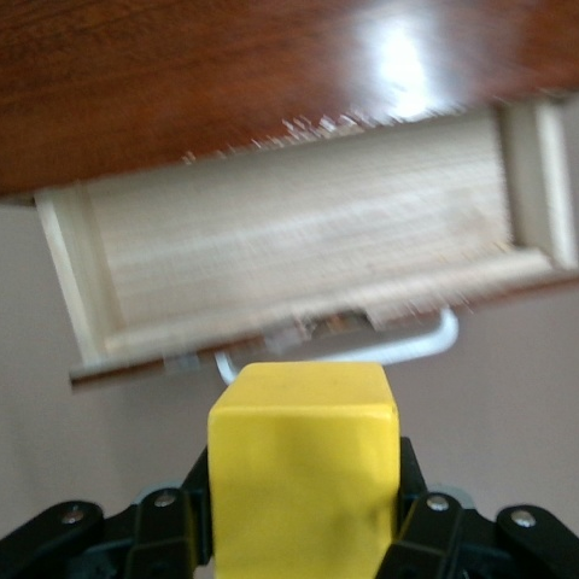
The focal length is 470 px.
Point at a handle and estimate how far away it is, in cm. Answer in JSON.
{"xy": [437, 340], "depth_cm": 32.7}
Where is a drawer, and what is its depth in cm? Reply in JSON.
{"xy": [386, 223], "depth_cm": 34.4}
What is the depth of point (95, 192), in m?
0.33
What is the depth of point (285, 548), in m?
0.12
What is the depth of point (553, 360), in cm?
50.0
